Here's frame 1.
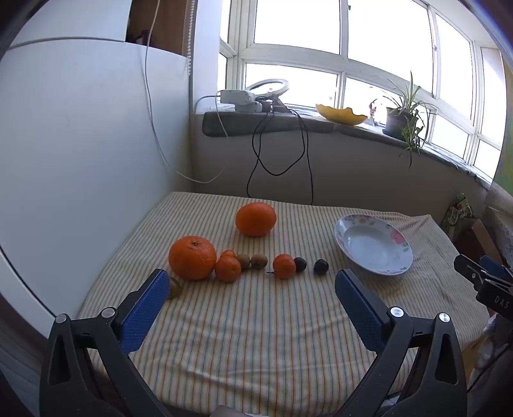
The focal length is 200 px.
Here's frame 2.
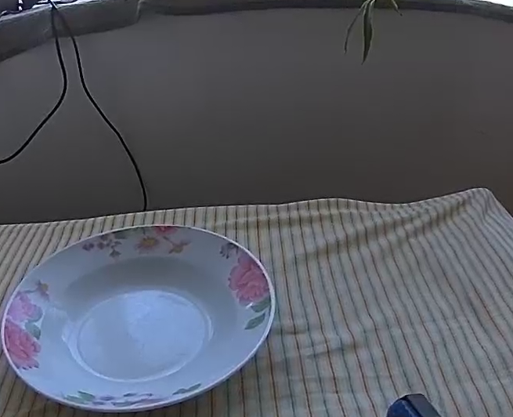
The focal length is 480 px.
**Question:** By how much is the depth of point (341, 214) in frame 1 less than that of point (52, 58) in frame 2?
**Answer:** 9.4 centimetres

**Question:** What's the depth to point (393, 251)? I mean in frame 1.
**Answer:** 32.1 centimetres

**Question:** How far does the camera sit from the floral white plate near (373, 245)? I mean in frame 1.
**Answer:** 34.6 centimetres

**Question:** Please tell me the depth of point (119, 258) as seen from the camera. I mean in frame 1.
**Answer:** 29.6 centimetres

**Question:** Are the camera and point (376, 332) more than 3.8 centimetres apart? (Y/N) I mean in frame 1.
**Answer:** Y

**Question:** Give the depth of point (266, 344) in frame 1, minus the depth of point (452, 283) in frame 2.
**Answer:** -15.3 centimetres

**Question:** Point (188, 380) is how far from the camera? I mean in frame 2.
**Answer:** 25.2 centimetres

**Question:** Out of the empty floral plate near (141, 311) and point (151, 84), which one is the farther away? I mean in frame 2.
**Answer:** point (151, 84)

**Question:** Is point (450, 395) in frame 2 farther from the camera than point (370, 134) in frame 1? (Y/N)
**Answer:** N

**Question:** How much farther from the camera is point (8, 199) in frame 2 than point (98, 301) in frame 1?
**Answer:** 41.4 centimetres

